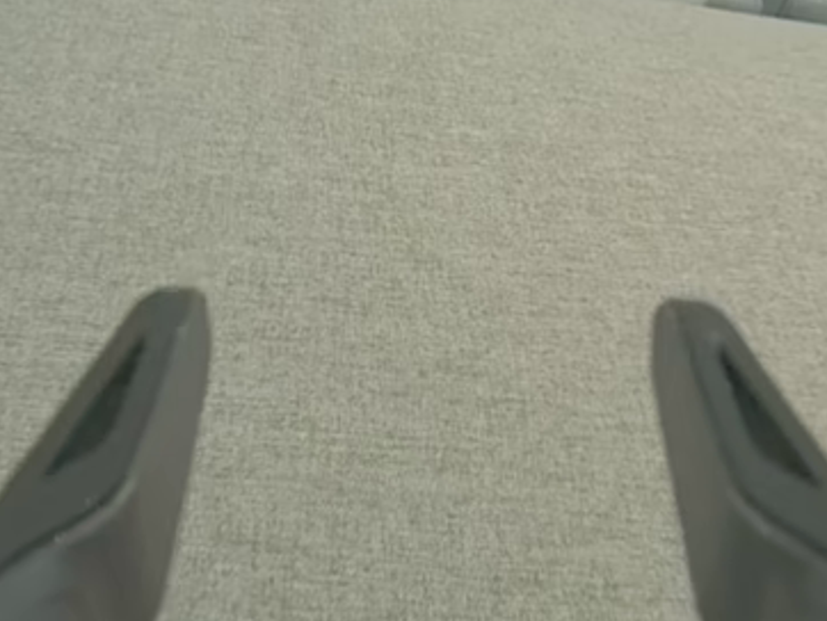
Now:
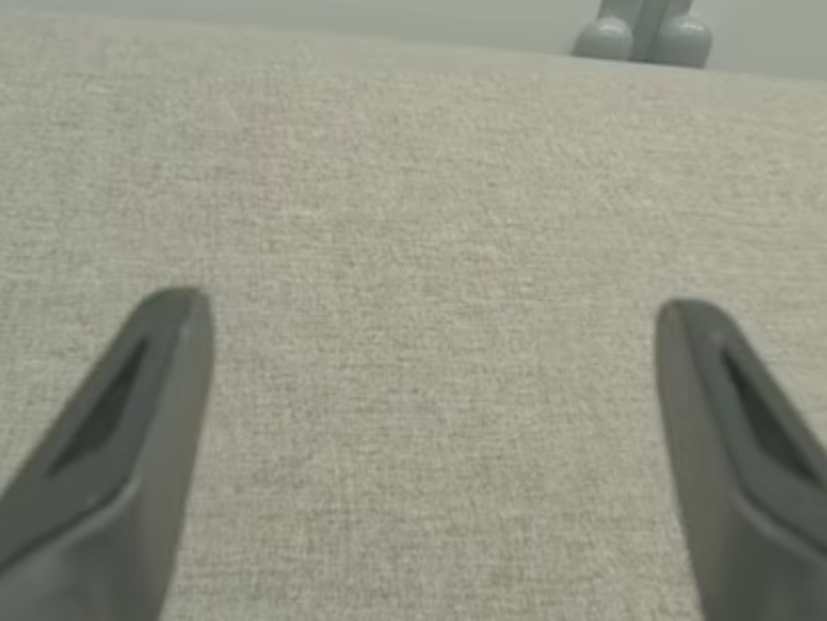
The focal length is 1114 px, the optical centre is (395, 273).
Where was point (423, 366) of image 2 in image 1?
[590, 278]
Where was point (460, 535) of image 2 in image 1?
[628, 432]
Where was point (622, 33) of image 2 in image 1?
out of view
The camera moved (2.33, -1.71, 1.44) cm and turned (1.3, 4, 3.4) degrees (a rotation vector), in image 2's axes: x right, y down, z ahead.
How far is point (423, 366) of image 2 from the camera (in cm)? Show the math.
Same point in image 1: (590, 278)
Lens distortion: small
Without the rotation = (590, 278) rotated by (-1.3, -4, -3.4) degrees = (511, 294)
Parallax in x = 511 - 423 = 88 px
Pixels from centre = 511 - 395 = 116 px
Depth = (focal length · move right - pixels from centre · move ahead) / parallax = (1114 · 2.33 - 116 · 1.44) / 88 = (2595.62 - 167.04) / 88 = 2428.58 / 88 = 27.6 cm
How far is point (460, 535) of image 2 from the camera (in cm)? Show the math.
Same point in image 1: (628, 432)
Lens distortion: small
Without the rotation = (628, 432) rotated by (-1.3, -4, -3.4) degrees = (558, 444)
Parallax in x = 558 - 460 = 98 px
Pixels from centre = 558 - 395 = 163 px
Depth = (focal length · move right - pixels from centre · move ahead) / parallax = (1114 · 2.33 - 163 · 1.44) / 98 = (2595.62 - 234.72) / 98 = 2360.9 / 98 = 24.1 cm
